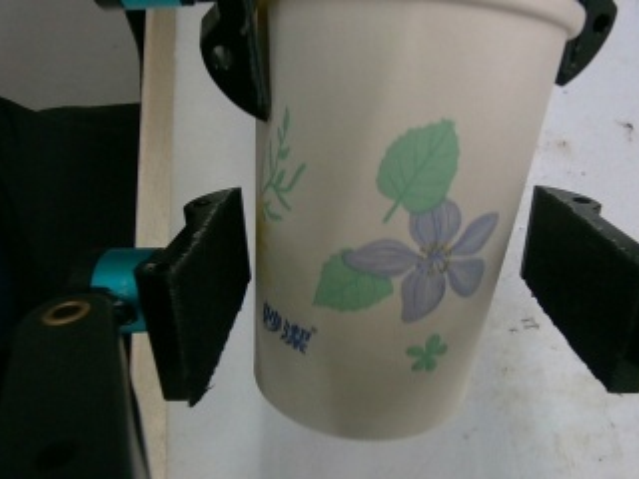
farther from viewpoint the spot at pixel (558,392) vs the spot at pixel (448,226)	spot at pixel (558,392)
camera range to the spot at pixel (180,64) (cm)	22.7
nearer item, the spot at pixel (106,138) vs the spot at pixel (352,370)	spot at pixel (352,370)
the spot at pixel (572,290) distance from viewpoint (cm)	8.0
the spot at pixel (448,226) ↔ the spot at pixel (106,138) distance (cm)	31.8
